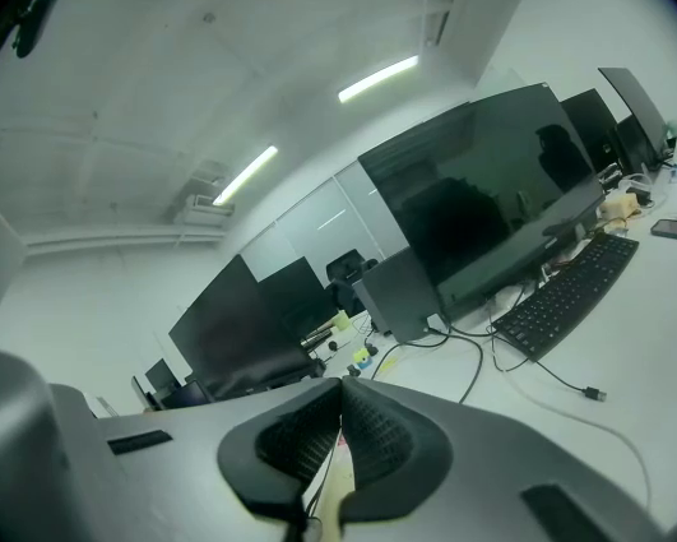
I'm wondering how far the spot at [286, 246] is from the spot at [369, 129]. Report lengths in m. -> 2.515
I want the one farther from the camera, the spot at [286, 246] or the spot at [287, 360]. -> spot at [286, 246]
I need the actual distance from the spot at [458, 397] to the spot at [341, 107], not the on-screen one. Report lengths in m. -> 4.109
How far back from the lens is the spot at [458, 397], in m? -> 0.272
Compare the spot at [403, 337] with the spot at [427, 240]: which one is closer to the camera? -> spot at [427, 240]
